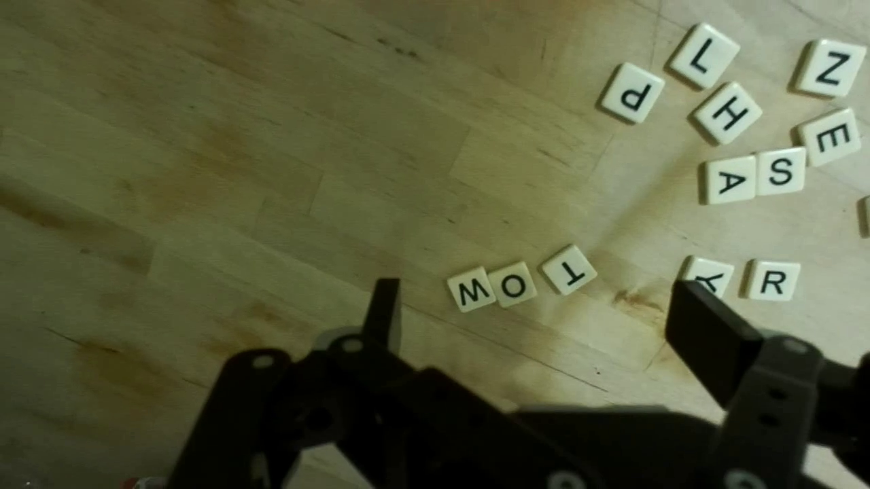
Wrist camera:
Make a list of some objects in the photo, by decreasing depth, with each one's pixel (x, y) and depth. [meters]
1. white letter tile: [471, 290], 0.239 m
2. white letter tile: [512, 284], 0.236 m
3. white letter tile: [569, 269], 0.230 m
4. white letter tile: [769, 280], 0.222 m
5. white letter tile: [733, 180], 0.209 m
6. white letter tile: [781, 171], 0.206 m
7. white letter tile: [633, 91], 0.201 m
8. white letter tile: [834, 136], 0.200 m
9. white letter tile: [731, 111], 0.200 m
10. white letter tile: [705, 53], 0.194 m
11. white letter tile: [830, 68], 0.192 m

